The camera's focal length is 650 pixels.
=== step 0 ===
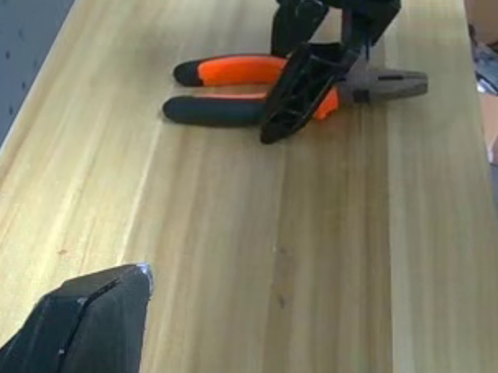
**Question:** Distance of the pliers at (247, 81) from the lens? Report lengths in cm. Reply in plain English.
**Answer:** That's 39 centimetres.

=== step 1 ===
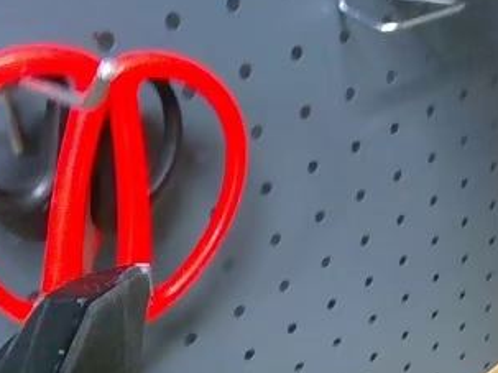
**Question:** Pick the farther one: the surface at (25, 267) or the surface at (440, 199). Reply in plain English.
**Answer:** Looks like the surface at (440, 199).

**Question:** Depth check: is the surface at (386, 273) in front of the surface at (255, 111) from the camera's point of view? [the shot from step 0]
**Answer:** yes

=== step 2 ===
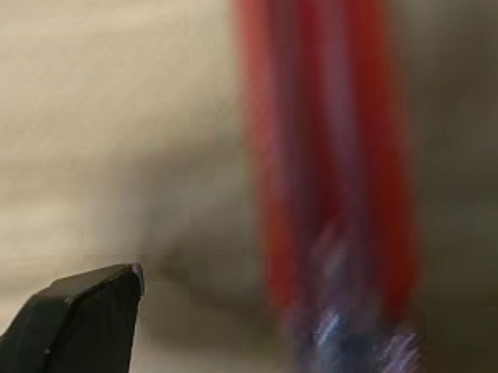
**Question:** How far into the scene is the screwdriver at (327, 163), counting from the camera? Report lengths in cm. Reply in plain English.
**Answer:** 9 centimetres or so.

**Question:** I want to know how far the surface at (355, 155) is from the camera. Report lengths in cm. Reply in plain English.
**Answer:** 9 centimetres or so.

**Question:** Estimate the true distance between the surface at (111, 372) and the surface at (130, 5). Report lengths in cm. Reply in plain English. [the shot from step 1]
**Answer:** My estimate is 15 centimetres.

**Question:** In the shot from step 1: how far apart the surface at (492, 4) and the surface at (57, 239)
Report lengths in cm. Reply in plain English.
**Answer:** About 22 centimetres, straight-line.

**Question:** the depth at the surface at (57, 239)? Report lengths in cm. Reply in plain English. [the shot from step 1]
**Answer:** Approximately 18 centimetres.

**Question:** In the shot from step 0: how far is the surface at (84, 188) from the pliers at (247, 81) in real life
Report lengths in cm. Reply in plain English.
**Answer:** approx 11 centimetres

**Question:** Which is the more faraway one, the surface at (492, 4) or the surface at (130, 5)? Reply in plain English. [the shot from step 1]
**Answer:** The more distant is the surface at (492, 4).

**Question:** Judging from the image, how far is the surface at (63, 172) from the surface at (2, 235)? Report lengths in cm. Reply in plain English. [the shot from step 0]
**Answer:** Roughly 5 centimetres.

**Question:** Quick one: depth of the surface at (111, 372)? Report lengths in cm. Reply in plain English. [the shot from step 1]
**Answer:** 8 centimetres.

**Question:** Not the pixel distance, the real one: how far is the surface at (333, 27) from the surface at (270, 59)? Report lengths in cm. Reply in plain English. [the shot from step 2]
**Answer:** I get 1 centimetre.

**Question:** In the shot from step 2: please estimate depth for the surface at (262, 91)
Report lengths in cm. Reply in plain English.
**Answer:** It's about 9 centimetres away.

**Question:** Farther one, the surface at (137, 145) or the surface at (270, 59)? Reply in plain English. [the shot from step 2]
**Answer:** My answer is the surface at (137, 145).

